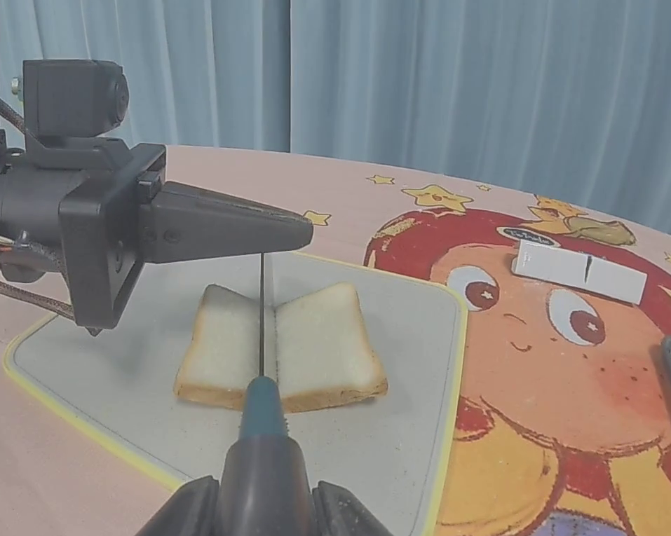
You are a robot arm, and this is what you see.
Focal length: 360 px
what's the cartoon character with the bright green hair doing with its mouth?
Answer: smiling, but its hair is red, not green
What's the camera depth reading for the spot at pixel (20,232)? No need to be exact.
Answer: 4 inches.
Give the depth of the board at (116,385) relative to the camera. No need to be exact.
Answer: 6 inches.
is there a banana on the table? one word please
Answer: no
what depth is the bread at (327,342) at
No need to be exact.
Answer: 7 inches.
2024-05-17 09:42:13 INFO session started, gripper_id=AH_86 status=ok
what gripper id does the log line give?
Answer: AH_86
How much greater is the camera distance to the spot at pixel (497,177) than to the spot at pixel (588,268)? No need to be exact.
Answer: 27 inches.
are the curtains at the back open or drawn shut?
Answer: they're drawn shut across the background.
